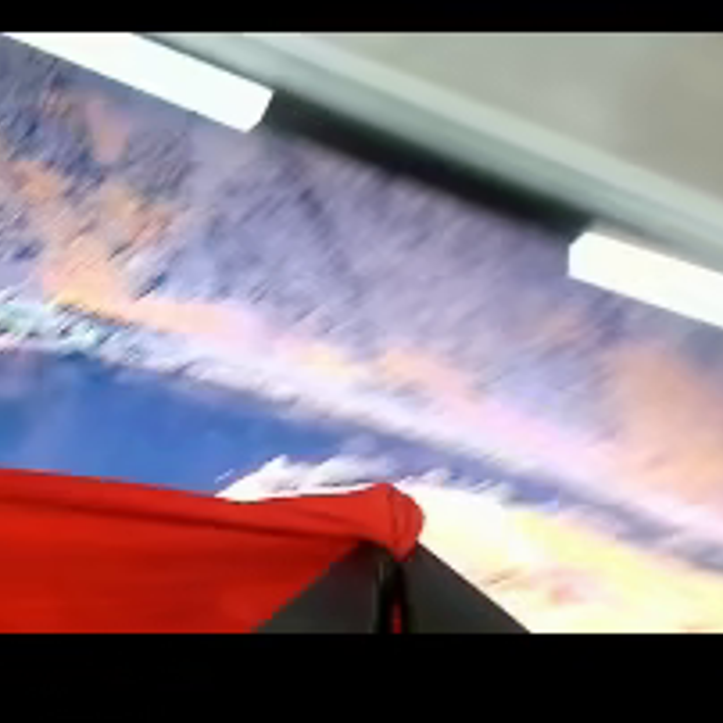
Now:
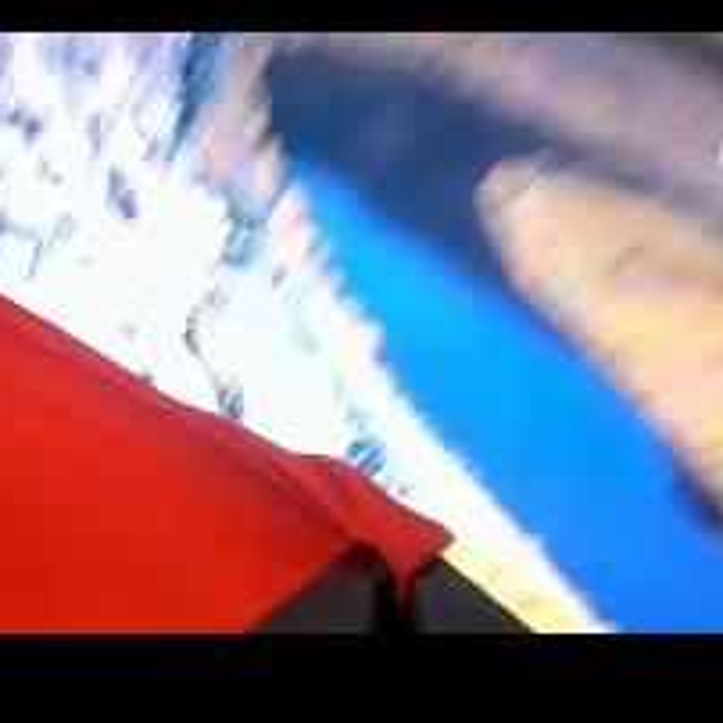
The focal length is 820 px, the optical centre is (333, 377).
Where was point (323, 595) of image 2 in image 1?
on the gripper
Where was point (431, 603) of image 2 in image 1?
on the gripper
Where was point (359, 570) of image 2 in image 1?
on the gripper
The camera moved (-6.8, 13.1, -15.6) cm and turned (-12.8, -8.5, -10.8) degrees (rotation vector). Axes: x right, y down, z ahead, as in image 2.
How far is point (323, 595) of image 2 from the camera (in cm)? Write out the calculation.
In image 1: it moves with the camera, so can't triangulate
Depth by eye ≈ 12.8 cm
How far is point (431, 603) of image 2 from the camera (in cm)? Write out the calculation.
In image 1: it moves with the camera, so can't triangulate
Depth by eye ≈ 12.9 cm
